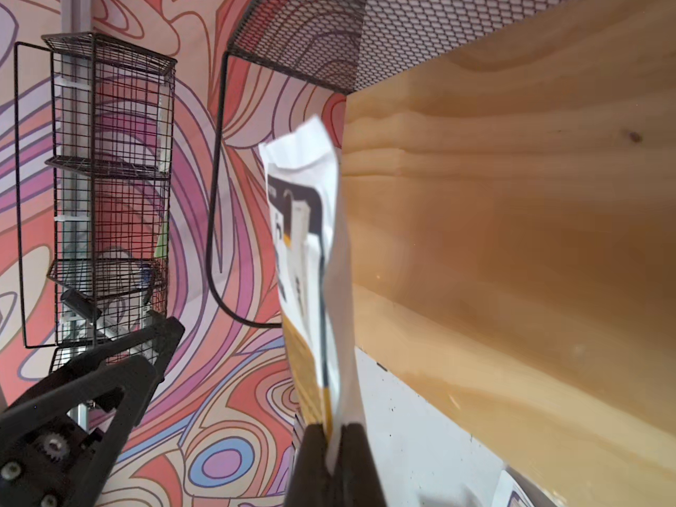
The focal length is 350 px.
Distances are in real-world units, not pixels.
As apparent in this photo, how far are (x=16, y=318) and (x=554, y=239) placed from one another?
0.627 metres

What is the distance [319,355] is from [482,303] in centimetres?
8.1

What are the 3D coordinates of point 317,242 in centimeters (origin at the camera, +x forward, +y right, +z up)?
(8.5, -0.5, 0.3)

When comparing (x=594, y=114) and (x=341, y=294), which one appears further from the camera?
(x=594, y=114)

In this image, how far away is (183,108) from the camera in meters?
0.523

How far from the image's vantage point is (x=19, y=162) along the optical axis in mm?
446

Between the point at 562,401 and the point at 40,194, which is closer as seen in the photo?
the point at 562,401

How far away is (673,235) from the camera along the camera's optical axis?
90 millimetres

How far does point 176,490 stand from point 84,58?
2.178ft

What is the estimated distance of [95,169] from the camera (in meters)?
0.468

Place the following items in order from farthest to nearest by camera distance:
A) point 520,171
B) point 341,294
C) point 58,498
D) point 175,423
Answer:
point 175,423 → point 58,498 → point 520,171 → point 341,294

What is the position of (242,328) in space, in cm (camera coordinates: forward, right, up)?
(64.4, -17.2, -12.5)

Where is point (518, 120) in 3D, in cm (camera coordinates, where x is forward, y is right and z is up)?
(12.9, 6.7, 4.6)

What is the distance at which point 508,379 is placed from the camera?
13.1 cm

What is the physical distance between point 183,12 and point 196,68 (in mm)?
68

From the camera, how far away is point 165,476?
642 millimetres

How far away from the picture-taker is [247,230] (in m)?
0.608

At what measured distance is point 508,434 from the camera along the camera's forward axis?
13.0 cm

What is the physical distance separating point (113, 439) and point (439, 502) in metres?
0.338

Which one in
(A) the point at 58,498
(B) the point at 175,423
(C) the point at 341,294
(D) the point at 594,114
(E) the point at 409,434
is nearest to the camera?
(C) the point at 341,294

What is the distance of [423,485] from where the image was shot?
1.321 ft

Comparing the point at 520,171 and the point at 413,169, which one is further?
the point at 413,169

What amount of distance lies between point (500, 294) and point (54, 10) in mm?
580
